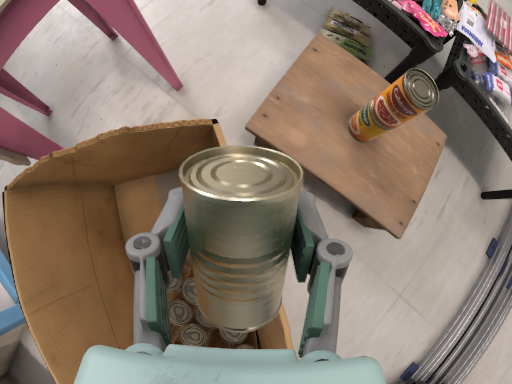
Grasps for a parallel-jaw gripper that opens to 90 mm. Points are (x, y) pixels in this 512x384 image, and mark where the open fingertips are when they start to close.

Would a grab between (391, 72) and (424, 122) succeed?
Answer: Yes

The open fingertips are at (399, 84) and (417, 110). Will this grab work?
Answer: No

